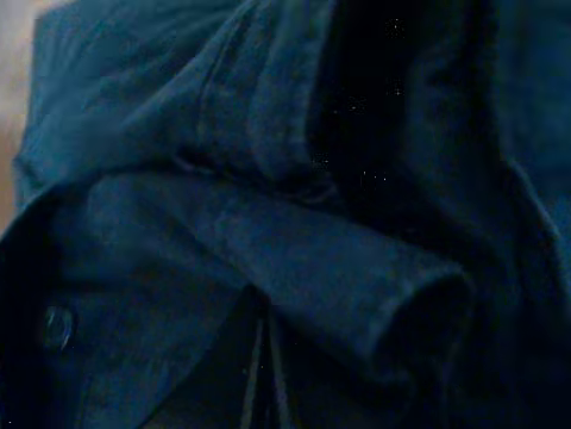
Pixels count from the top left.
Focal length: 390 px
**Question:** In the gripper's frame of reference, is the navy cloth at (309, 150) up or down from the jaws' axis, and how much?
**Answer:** up by 4.5 cm

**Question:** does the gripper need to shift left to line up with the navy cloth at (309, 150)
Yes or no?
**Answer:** no

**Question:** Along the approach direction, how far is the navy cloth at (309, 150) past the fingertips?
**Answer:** 2.4 cm

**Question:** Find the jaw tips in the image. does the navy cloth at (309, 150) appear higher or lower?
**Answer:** higher

